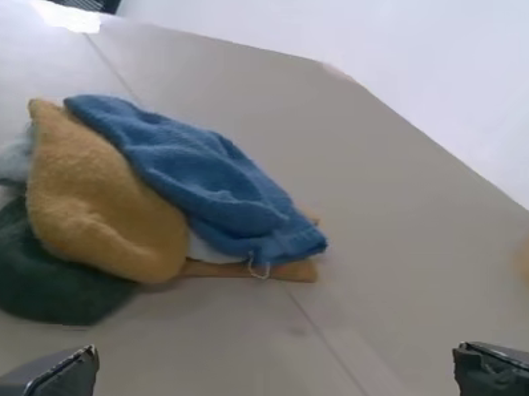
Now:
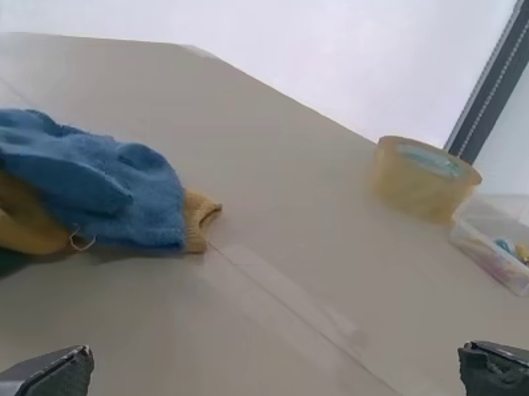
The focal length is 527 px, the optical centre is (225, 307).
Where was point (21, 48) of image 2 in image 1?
[146, 41]
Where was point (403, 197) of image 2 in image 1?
out of view
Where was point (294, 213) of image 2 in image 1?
[425, 292]
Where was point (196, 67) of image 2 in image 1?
[330, 88]
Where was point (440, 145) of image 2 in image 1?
out of view
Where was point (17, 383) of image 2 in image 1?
on the gripper
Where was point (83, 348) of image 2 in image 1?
on the gripper
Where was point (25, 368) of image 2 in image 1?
on the gripper
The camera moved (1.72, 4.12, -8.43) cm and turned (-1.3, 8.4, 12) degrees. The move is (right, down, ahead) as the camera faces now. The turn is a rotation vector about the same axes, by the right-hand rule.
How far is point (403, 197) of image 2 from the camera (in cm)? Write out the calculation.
Match in image 1: out of view, so can't triangulate
Estimated depth ≈ 53.3 cm
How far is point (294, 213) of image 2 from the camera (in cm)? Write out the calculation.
Match in image 1: (425, 292)
Lens distortion: small
With the camera's turn undone = (425, 292) rotated by (1.3, -8.4, -12) degrees = (333, 249)
Parallax in x = 333 - 294 = 39 px
Pixels from centre = 333 - 225 = 108 px
Depth = (focal length · move right - pixels from centre · move ahead) / parallax = (527 · 1.72 - 108 · (-8.43)) / 39 = (906.44 - (-910.44)) / 39 = 1816.88 / 39 = 46.6 cm
